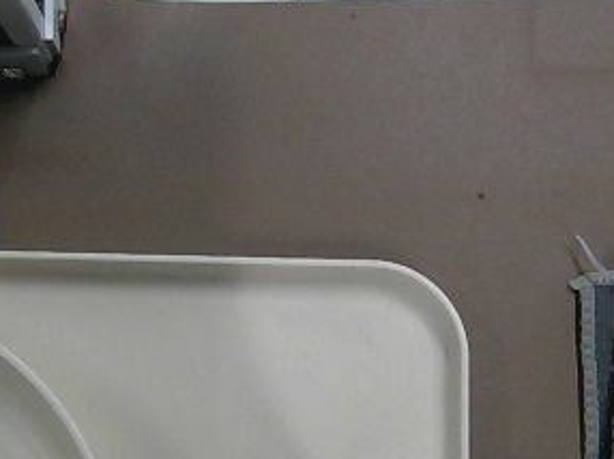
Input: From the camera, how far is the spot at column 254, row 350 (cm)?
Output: Roughly 35.5 centimetres.
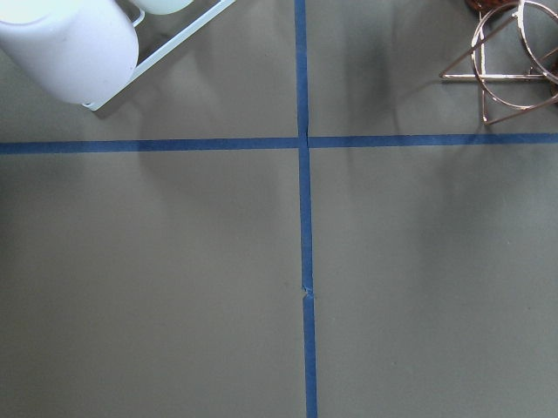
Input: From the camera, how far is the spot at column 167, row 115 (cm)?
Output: Roughly 35.9 centimetres.
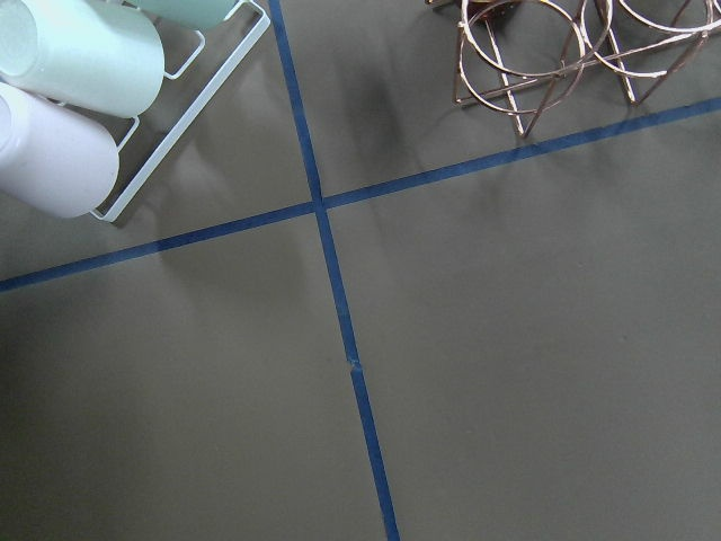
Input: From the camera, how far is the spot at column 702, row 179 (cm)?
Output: Roughly 39.7 centimetres.
